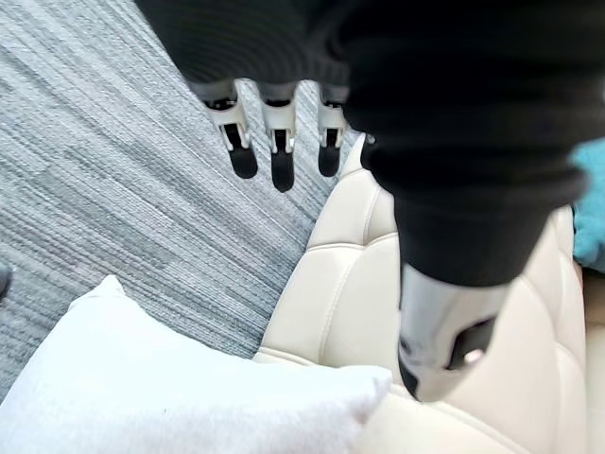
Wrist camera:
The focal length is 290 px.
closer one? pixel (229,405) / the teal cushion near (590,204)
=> Pixel (229,405), by the look of it.
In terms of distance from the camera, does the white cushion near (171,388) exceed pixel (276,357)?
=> No
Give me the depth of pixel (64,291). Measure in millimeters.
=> Depth: 347 millimeters.
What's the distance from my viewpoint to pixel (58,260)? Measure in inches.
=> That's 13.7 inches.
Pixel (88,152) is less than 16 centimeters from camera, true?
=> No
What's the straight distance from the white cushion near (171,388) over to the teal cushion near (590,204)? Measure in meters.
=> Best guess: 0.830 meters.
